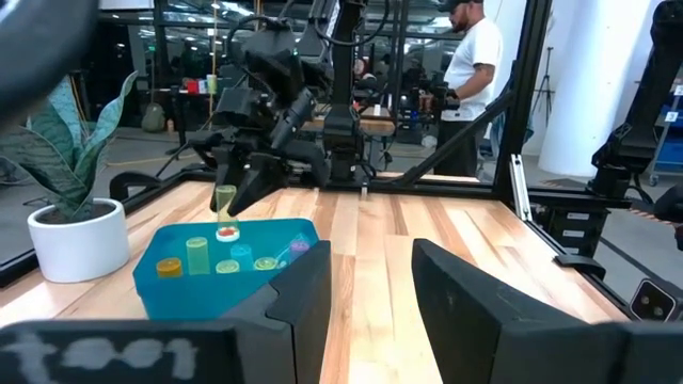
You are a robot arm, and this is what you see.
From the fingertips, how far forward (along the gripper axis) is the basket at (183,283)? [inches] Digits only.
7.2

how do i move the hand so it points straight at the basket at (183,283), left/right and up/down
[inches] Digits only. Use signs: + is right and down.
[-6.5, 5.4]

